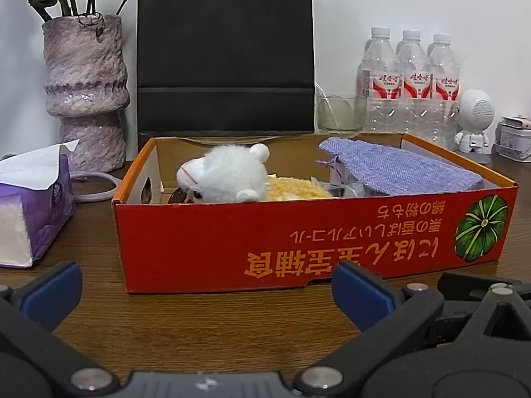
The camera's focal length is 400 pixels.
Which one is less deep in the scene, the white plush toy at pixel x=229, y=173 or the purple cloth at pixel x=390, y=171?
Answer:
the white plush toy
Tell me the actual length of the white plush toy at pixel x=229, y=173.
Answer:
roughly 6.3 centimetres
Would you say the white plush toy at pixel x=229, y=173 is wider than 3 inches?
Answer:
no
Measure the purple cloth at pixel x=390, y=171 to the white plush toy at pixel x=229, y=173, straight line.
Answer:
roughly 16.7 centimetres
